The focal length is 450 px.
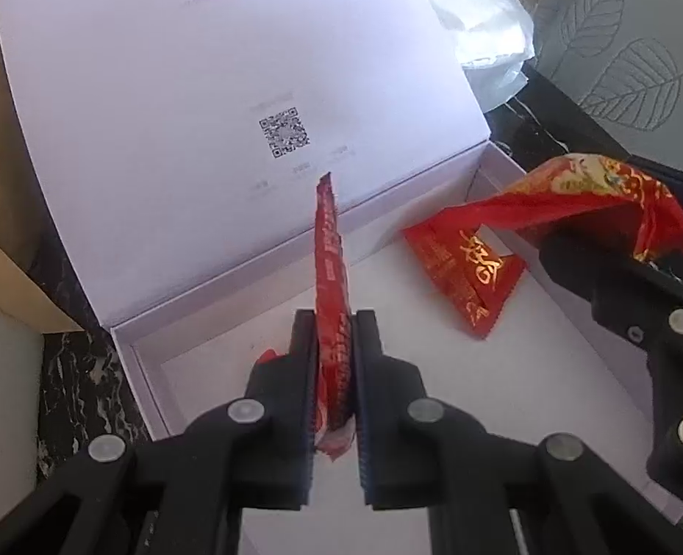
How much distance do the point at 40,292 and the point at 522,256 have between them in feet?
0.88

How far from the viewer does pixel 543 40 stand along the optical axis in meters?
0.43

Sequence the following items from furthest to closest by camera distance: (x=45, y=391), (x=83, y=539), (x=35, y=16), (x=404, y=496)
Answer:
(x=45, y=391), (x=35, y=16), (x=404, y=496), (x=83, y=539)

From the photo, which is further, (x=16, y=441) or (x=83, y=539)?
(x=16, y=441)

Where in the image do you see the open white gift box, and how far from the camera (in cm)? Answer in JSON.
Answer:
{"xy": [534, 389], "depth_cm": 22.7}

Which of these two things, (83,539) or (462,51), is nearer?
(83,539)

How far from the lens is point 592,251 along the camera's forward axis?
0.10m

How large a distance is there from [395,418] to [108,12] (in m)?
0.20

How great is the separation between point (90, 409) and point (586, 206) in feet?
0.81

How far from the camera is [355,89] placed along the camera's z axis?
0.20 metres

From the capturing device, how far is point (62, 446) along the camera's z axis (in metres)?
0.20

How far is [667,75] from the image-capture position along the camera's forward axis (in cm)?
34.2

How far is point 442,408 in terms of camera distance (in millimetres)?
83

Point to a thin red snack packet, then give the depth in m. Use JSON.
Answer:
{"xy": [330, 272], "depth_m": 0.112}

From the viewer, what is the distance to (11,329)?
20.3 centimetres

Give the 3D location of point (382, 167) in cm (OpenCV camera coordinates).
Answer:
(2.0, -5.3, 21.4)

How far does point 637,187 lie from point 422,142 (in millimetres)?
127

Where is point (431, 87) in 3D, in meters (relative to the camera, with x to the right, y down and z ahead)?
(0.048, -0.099, 0.219)

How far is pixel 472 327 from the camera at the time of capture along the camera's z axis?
23.7cm
